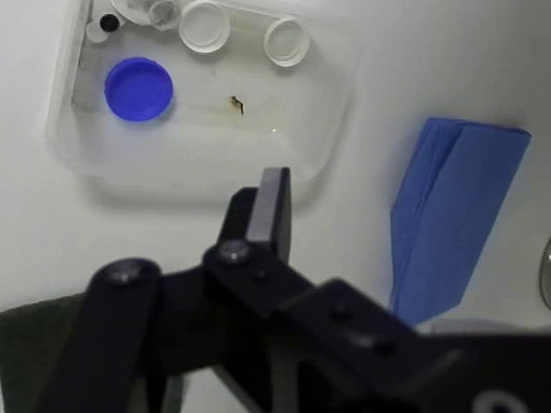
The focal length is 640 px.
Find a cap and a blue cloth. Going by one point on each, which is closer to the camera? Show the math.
Cap: pixel (137, 80), depth ≈ 38.5 cm
Blue cloth: pixel (467, 154), depth ≈ 53.0 cm
Depths: 38.5 < 53.0
Answer: cap
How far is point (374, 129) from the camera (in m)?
0.491
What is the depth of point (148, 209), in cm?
43.0
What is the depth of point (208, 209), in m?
0.451
